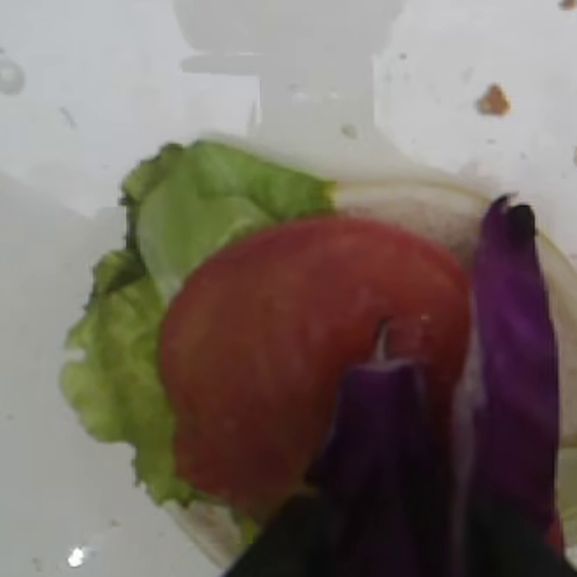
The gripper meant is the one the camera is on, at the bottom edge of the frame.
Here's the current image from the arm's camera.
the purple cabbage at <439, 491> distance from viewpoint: 131 millimeters.
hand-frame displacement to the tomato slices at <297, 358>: 16 millimeters to the left; 21 millimeters up; 24 millimeters forward.
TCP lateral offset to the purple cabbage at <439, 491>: 6 millimeters to the right.
